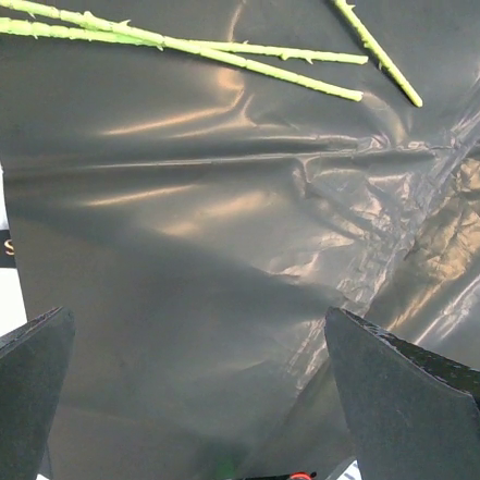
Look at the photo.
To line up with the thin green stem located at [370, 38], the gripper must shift right.
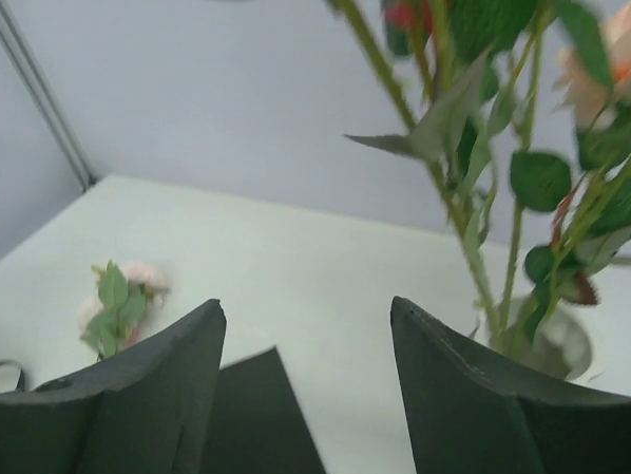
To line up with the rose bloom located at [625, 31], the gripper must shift right.
